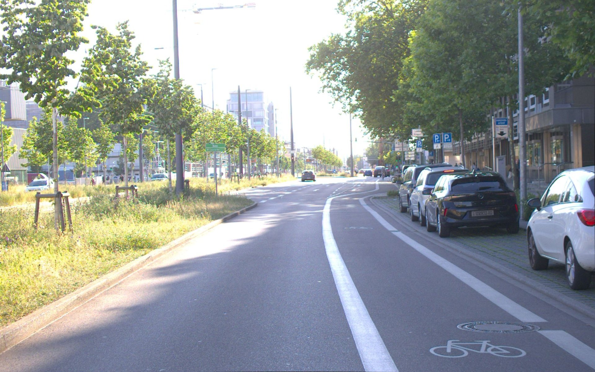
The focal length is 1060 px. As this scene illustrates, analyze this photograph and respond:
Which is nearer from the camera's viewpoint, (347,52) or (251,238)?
(251,238)

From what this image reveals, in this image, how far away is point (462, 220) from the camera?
23.5m

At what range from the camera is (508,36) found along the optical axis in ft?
96.0

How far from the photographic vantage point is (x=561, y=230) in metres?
13.8

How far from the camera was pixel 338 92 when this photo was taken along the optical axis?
3090 inches

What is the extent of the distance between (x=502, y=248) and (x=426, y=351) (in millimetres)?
11323

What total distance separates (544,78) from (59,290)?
20.1m

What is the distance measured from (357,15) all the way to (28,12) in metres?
55.0

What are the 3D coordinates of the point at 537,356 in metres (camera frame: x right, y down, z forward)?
(2.03, 1.46, 8.92)

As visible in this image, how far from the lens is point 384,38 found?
2880 inches

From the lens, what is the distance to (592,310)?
38.0 ft

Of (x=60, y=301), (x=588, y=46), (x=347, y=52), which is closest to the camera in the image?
(x=60, y=301)

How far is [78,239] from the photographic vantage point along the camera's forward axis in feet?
72.1

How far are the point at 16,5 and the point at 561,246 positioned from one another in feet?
43.7

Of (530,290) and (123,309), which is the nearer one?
(123,309)

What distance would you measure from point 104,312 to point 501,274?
21.7 ft

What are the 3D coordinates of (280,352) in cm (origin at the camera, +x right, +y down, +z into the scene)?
(-13, 147, 922)

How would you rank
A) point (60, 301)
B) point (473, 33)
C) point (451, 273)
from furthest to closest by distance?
point (473, 33), point (451, 273), point (60, 301)

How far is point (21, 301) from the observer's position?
11.8 metres

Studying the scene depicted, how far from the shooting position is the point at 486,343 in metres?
9.58

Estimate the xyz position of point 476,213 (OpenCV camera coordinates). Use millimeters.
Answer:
(3948, 684, 23156)

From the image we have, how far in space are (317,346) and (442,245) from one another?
44.1ft

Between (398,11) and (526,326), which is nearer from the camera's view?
(526,326)
